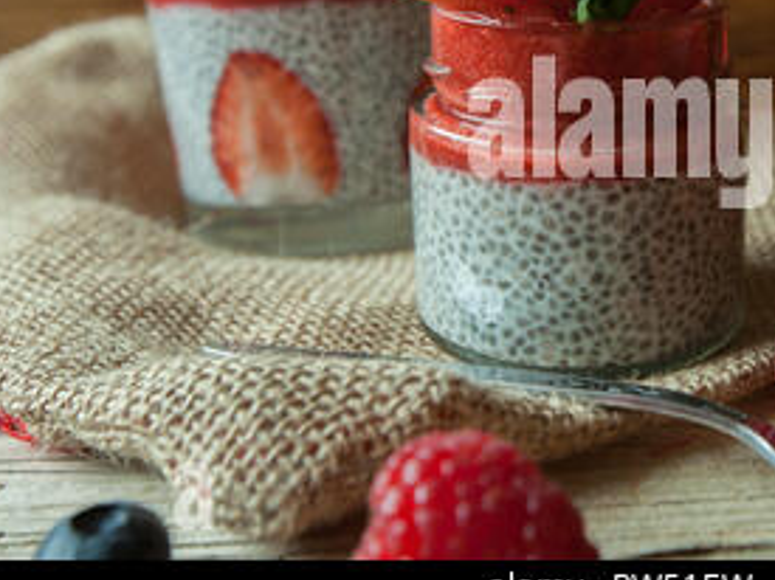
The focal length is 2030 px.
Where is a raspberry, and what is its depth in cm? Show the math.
Pixel: (469, 505)
Opposite edges: (370, 494), (579, 516)
Apparent size = sqrt((579 - 370)**2 + (516 - 494)**2) = 210 px
Real size ~ 2.5 cm
Depth = focal length * real size / apparent size = 2030 * 2.5 / 210 = 24.2 cm
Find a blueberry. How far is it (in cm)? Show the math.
Pixel: (108, 536)
Opposite edges: (40, 544), (164, 530)
Apparent size = sqrt((164 - 40)**2 + (544 - 530)**2) = 125 px
Real size ~ 1.5 cm
Depth = focal length * real size / apparent size = 2030 * 1.5 / 125 = 24.4 cm
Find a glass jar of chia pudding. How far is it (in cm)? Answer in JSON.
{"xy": [291, 40], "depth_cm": 35.4}
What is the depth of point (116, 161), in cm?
40.3
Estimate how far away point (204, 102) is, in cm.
36.3
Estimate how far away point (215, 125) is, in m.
0.364
